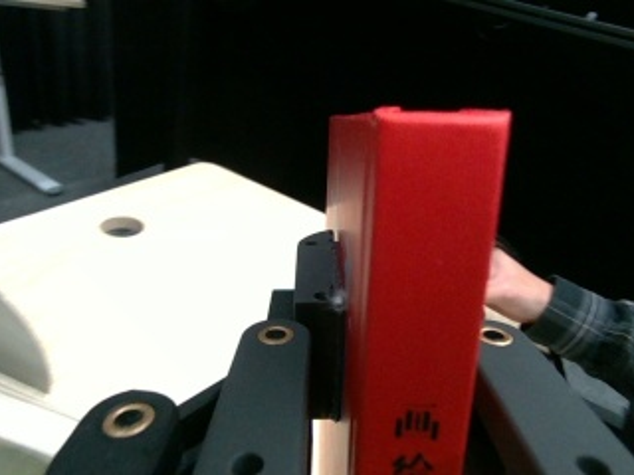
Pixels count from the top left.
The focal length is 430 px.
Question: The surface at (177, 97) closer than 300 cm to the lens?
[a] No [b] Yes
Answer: [b] Yes

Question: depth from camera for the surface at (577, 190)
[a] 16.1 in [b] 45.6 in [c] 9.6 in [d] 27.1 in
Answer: [b] 45.6 in

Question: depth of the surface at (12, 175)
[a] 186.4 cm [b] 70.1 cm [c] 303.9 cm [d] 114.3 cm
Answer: [a] 186.4 cm

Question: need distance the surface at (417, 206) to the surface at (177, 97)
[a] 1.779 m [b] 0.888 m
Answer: [a] 1.779 m

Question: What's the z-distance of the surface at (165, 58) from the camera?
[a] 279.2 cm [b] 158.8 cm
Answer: [b] 158.8 cm

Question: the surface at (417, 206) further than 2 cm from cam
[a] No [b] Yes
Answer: [b] Yes

